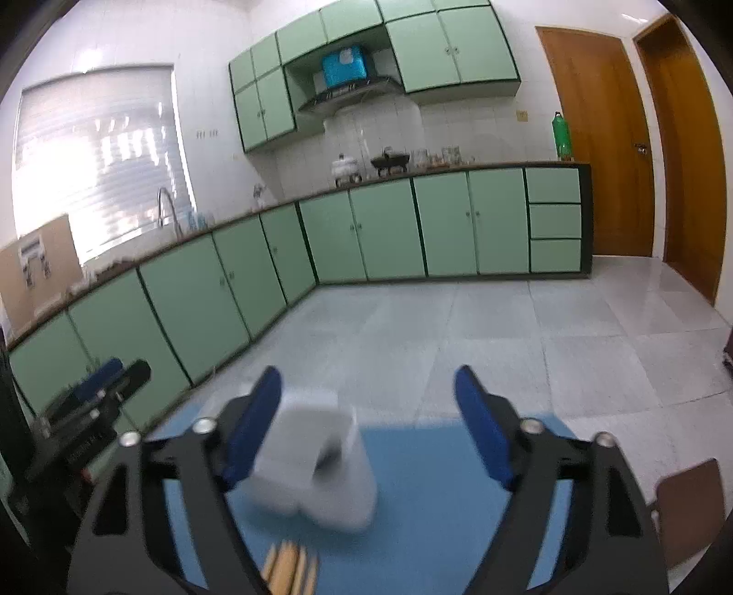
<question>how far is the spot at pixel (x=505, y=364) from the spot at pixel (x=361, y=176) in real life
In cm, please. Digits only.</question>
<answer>195</answer>
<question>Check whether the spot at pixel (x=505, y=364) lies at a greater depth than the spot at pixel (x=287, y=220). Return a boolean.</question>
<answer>false</answer>
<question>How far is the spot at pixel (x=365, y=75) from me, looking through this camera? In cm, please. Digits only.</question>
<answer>168</answer>
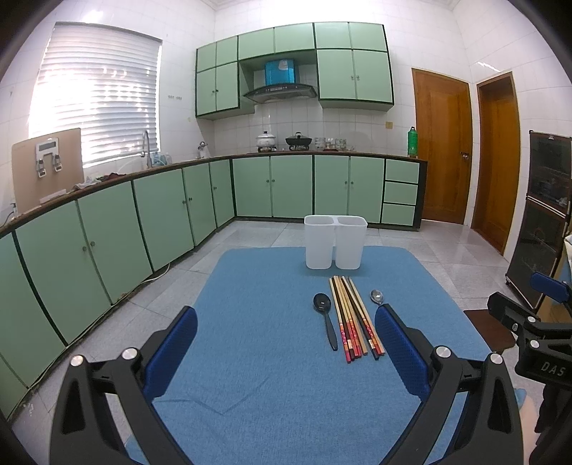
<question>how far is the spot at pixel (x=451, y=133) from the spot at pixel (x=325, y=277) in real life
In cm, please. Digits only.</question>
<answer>296</answer>
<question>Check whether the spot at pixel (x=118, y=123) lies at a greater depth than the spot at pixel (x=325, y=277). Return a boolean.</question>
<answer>true</answer>
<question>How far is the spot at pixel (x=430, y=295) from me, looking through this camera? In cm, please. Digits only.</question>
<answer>42</answer>
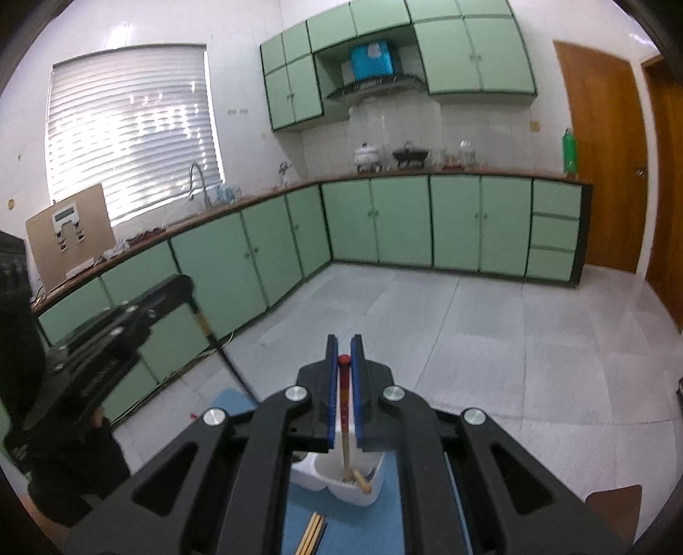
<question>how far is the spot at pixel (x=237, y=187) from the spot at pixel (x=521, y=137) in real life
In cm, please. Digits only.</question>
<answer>246</answer>
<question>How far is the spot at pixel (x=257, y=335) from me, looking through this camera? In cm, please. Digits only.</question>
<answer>161</answer>
